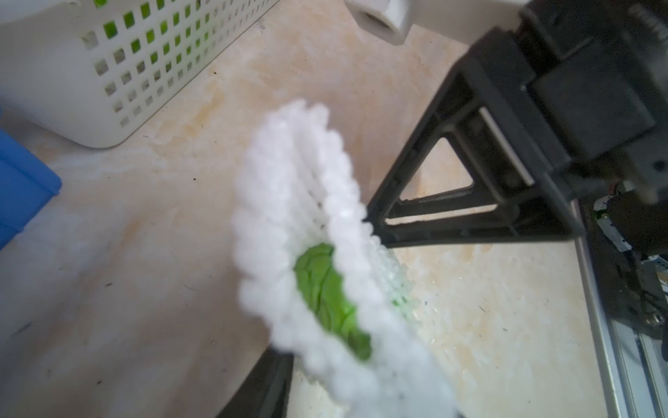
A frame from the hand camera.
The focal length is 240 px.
To reach the white basket at [98, 60], the hand has to go left.
Looking down the gripper's axis, the fingertips are behind the white basket at [98, 60] by 66 mm.
Relative to where the jaws point in the wrist view, the white basket at [98, 60] is 96 mm up.
